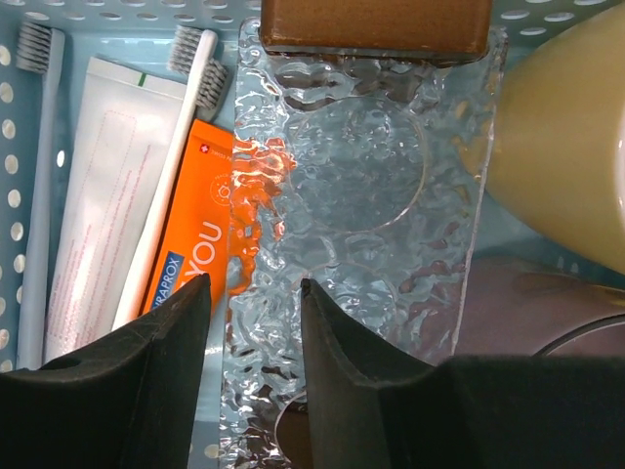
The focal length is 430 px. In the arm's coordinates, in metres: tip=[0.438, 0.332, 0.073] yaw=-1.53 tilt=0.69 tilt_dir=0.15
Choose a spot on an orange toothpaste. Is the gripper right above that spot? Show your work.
Orange toothpaste: pixel (193, 239)
Going straight down, the gripper lands at: (253, 285)
Error right in the picture ≈ -0.031 m
Error up in the picture ≈ 0.009 m
Picture right, in the arm's axes = (cos(yaw), sin(yaw)) = (cos(-1.53), sin(-1.53)) = (0.041, -0.999)
Picture up, in the arm's axes = (-sin(yaw), cos(yaw)) = (0.999, 0.041)
Move = error right × picture right + error up × picture up = -0.031 × (0.041, -0.999) + 0.009 × (0.999, 0.041) = (0.008, 0.031) m
Goal = tip + move = (0.438, 0.332) + (0.008, 0.031) = (0.446, 0.363) m
Length of the move = √(0.008² + 0.031²) = 0.032 m
Lined up (within 0.02 m)? 0.032 ≥ 0.02, so no
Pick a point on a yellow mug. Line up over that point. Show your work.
Yellow mug: pixel (582, 170)
Going straight down, the gripper lands at: (253, 285)
Error right in the picture ≈ 0.085 m
Error up in the picture ≈ 0.042 m
Picture right, in the arm's axes = (cos(yaw), sin(yaw)) = (cos(-1.53), sin(-1.53)) = (0.041, -0.999)
Picture up, in the arm's axes = (-sin(yaw), cos(yaw)) = (0.999, 0.041)
Move = error right × picture right + error up × picture up = 0.085 × (0.041, -0.999) + 0.042 × (0.999, 0.041) = (0.045, -0.083) m
Goal = tip + move = (0.438, 0.332) + (0.045, -0.083) = (0.483, 0.249) m
Length of the move = √(0.045² + (-0.083)²) = 0.094 m
Lined up before the move (within 0.02 m)? 0.094 ≥ 0.02, so no
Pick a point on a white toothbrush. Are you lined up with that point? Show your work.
White toothbrush: pixel (41, 41)
Going straight down, the gripper lands at: (253, 285)
Error right in the picture ≈ -0.094 m
Error up in the picture ≈ 0.093 m
Picture right, in the arm's axes = (cos(yaw), sin(yaw)) = (cos(-1.53), sin(-1.53)) = (0.041, -0.999)
Picture up, in the arm's axes = (-sin(yaw), cos(yaw)) = (0.999, 0.041)
Move = error right × picture right + error up × picture up = -0.094 × (0.041, -0.999) + 0.093 × (0.999, 0.041) = (0.089, 0.098) m
Goal = tip + move = (0.438, 0.332) + (0.089, 0.098) = (0.527, 0.430) m
Length of the move = √(0.089² + 0.098²) = 0.132 m
Lined up (within 0.02 m)? 0.132 ≥ 0.02, so no
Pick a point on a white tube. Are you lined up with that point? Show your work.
White tube: pixel (131, 105)
Going straight down, the gripper lands at: (253, 285)
Error right in the picture ≈ -0.058 m
Error up in the picture ≈ 0.066 m
Picture right, in the arm's axes = (cos(yaw), sin(yaw)) = (cos(-1.53), sin(-1.53)) = (0.041, -0.999)
Picture up, in the arm's axes = (-sin(yaw), cos(yaw)) = (0.999, 0.041)
Move = error right × picture right + error up × picture up = -0.058 × (0.041, -0.999) + 0.066 × (0.999, 0.041) = (0.064, 0.061) m
Goal = tip + move = (0.438, 0.332) + (0.064, 0.061) = (0.502, 0.393) m
Length of the move = √(0.064² + 0.061²) = 0.088 m
Lined up (within 0.02 m)? 0.088 ≥ 0.02, so no
